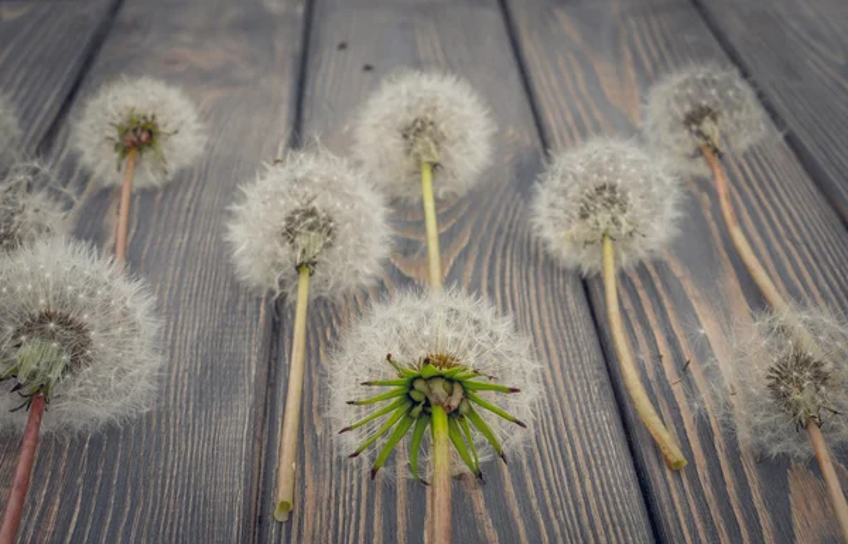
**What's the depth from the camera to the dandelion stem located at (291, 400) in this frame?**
approx. 183 mm

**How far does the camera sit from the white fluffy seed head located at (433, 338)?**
approx. 171 mm

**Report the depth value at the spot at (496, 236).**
approx. 227 mm

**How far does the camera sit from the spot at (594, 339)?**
approx. 205 mm

